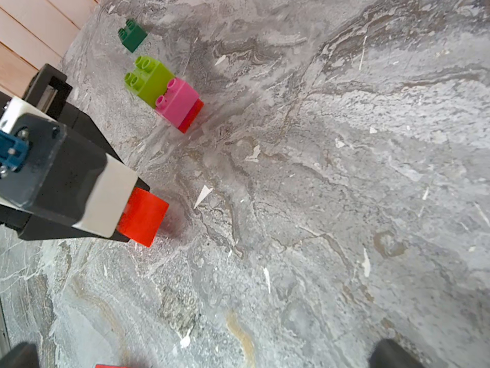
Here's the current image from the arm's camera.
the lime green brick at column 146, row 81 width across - 0.034m
